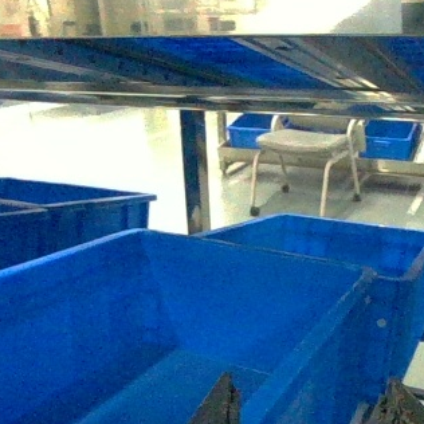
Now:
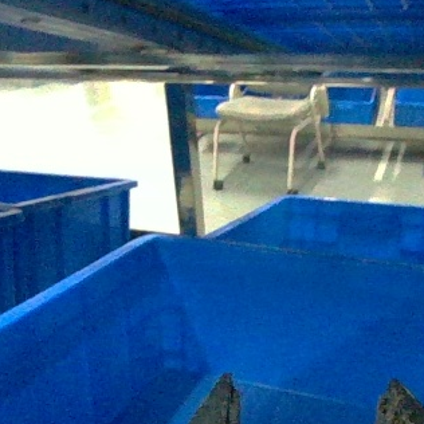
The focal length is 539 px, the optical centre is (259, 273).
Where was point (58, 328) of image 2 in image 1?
[45, 287]
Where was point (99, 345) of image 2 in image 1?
[81, 309]
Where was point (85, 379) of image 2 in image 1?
[66, 333]
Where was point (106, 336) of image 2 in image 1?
[88, 303]
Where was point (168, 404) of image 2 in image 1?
[138, 367]
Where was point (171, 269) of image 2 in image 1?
[150, 257]
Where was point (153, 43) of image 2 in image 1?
[123, 76]
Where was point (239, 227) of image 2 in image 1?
[225, 233]
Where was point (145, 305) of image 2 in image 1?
[127, 285]
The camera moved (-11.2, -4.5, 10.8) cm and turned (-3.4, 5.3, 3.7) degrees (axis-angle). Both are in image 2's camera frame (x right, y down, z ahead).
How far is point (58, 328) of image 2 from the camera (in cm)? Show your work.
Match in image 1: (45, 287)
Lens distortion: small
Corrected for the turn = (45, 287) rotated by (3.4, -5.3, -3.7) degrees = (-15, 271)
Shift in x = -15 - 58 = -73 px
Pixels from centre = -15 - 259 = -274 px
Depth = (focal length · move right - pixels from centre · move ahead) / shift = (539 · (-11.2) - (-274) · 10.8) / (-73) = (-6036.8 - (-2959.2)) / (-73) = -3077.6 / (-73) = 42.2 cm
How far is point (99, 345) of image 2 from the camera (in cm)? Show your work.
Match in image 1: (81, 309)
Lens distortion: small
Corrected for the turn = (81, 309) rotated by (3.4, -5.3, -3.7) degrees = (26, 291)
Shift in x = 26 - 99 = -73 px
Pixels from centre = 26 - 259 = -233 px
Depth = (focal length · move right - pixels from centre · move ahead) / shift = (539 · (-11.2) - (-233) · 10.8) / (-73) = (-6036.8 - (-2516.4)) / (-73) = -3520.4 / (-73) = 48.2 cm
